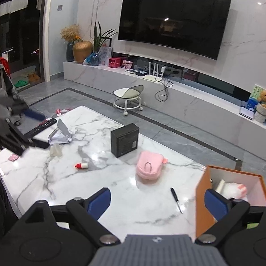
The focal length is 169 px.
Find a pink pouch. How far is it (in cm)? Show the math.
Pixel: (149, 167)
Endpoints: (137, 162), (162, 169)
Size in the image = √((162 - 137)² + (169 - 162)²) = 26 px
True size ≈ 8.4 cm
Depth = focal length × true size / size in the image = 169 × 8.4 / 26 = 54.6 cm
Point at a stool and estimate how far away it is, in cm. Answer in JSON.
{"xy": [127, 98], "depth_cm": 155.2}
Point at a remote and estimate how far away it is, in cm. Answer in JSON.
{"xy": [41, 128], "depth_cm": 66.1}
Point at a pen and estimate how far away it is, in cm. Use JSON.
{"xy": [176, 199], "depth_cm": 51.2}
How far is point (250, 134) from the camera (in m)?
1.40
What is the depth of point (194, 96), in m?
1.50
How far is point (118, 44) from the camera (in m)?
1.82
